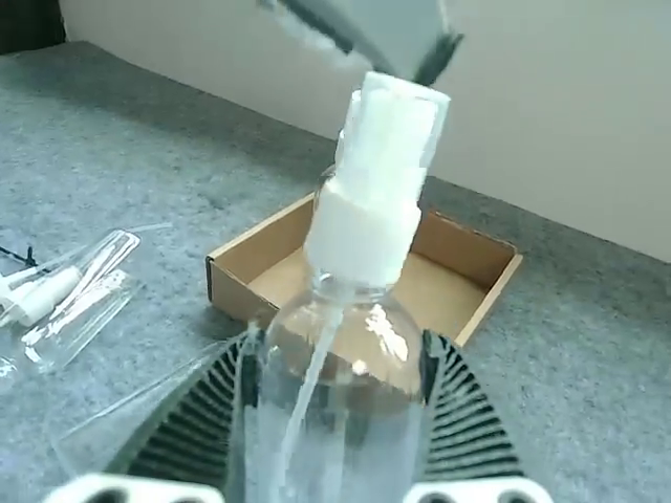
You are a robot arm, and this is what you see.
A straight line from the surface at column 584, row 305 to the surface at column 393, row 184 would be 319 mm long.
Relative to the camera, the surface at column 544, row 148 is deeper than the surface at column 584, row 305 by 65 mm.
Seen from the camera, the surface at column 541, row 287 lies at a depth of 372 mm.
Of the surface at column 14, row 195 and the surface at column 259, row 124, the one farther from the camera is the surface at column 259, row 124.
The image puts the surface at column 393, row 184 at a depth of 97 mm.
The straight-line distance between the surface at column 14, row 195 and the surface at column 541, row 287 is 427 mm.
